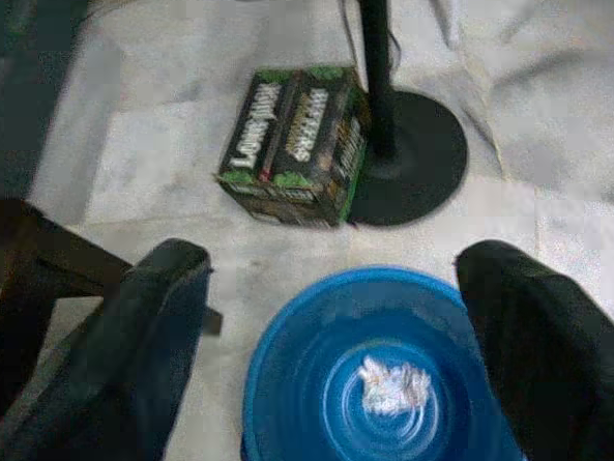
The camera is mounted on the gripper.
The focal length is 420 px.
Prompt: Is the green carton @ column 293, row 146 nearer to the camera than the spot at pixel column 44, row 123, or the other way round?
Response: green carton @ column 293, row 146

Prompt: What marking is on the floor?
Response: The pale floor has grey, marble-like patches.

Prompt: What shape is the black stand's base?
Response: A flat, round disc

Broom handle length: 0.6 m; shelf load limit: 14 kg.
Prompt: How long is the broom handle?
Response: The broom handle is 0.6 m long.

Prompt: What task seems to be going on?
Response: Putting litter into a bin

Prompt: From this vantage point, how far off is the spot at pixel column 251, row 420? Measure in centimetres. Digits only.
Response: 41.4

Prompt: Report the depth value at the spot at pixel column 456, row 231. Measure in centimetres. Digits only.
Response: 69.4

